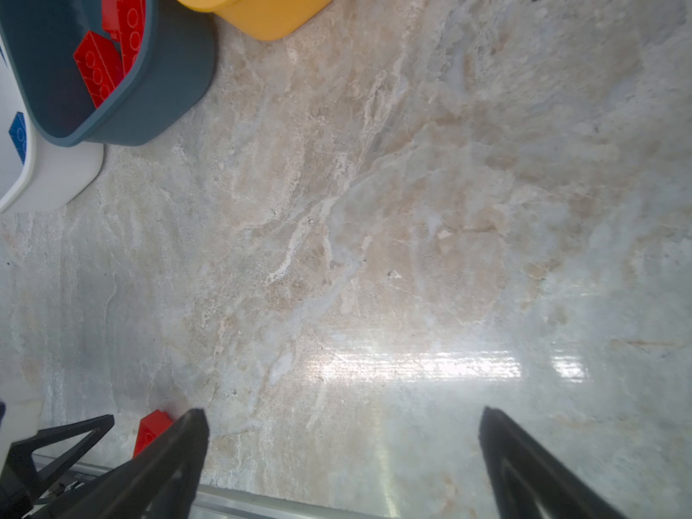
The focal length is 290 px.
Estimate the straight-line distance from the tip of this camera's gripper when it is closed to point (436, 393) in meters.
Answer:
0.135

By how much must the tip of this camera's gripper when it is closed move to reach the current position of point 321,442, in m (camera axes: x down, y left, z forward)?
(0.095, 0.019, 0.154)

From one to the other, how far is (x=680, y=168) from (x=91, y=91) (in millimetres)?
428

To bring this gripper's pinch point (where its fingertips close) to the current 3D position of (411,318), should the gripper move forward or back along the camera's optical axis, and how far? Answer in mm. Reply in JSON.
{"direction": "forward", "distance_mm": 112}

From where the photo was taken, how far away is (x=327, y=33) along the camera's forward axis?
20.4cm

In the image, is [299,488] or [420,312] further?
[299,488]

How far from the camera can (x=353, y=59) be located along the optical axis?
0.199 m

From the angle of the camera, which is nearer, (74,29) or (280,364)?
(280,364)

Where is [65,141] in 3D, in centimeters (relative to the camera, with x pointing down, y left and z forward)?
(-8.5, 21.5, 22.2)

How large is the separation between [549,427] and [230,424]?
26.8cm

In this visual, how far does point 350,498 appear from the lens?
0.800 feet

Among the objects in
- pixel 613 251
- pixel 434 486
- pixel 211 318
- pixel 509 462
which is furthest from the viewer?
pixel 211 318

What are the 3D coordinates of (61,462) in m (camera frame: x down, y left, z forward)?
(0.180, 0.270, 0.274)

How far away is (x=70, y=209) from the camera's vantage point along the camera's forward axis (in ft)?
1.124

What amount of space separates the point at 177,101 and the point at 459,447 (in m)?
0.326

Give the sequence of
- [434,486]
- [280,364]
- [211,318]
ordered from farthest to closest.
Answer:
[211,318]
[280,364]
[434,486]

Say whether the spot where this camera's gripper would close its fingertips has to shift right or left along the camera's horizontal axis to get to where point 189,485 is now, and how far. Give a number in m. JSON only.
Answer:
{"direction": "left", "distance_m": 0.044}

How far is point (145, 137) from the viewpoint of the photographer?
0.259m

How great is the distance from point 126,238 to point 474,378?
13.92 inches

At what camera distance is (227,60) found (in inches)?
9.31

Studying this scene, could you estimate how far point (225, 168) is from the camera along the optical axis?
0.823 feet

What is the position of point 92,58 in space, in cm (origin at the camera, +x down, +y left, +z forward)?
(-16.9, 22.7, 26.0)

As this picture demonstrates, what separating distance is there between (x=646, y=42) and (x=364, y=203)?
0.163 m

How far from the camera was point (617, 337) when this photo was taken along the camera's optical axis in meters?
0.163

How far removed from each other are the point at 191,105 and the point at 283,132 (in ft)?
0.301

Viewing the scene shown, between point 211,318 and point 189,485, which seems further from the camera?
point 211,318

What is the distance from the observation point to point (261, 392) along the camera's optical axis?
0.266 m
